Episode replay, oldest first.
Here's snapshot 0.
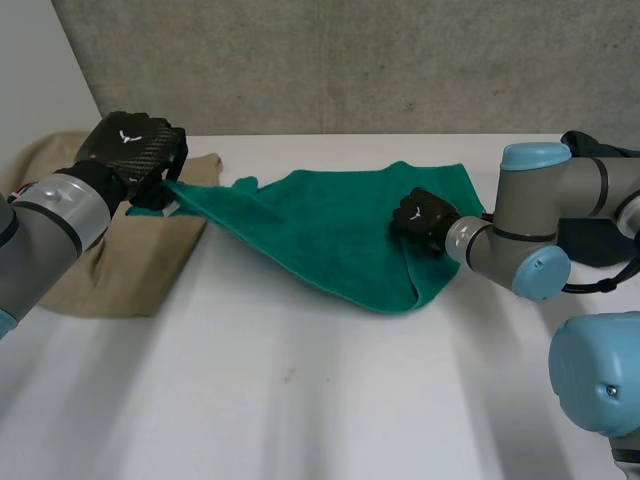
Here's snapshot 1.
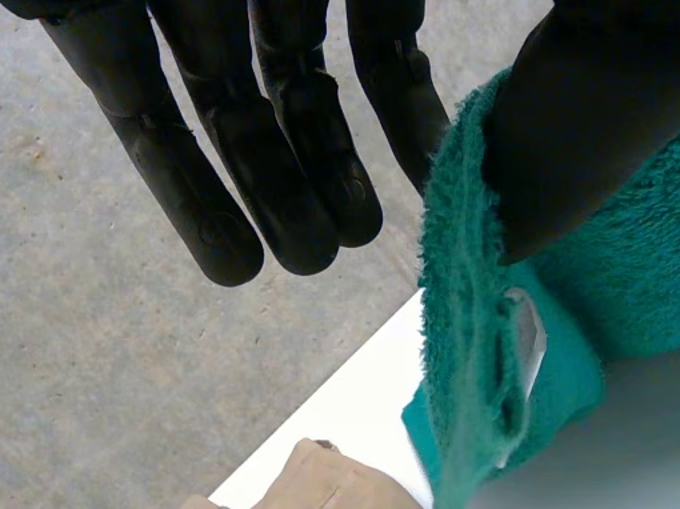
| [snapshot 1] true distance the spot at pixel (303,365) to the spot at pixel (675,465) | 45 cm |
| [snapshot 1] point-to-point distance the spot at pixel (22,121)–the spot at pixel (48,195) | 8 cm |
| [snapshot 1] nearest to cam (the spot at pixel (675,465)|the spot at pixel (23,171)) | The spot at pixel (675,465) |
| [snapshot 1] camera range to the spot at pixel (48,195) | 56 cm |
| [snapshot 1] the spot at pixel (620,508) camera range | 27 cm |
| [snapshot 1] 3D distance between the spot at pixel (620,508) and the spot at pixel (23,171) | 59 cm |
